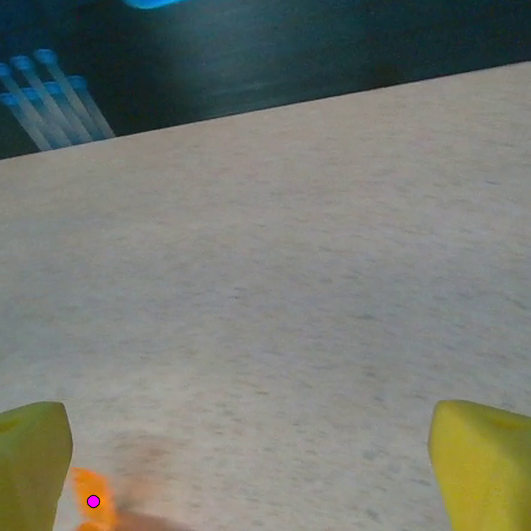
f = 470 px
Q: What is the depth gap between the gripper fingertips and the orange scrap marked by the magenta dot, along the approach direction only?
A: about 11.7 centimeters
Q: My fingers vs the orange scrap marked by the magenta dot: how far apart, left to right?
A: left by 9.2 centimeters
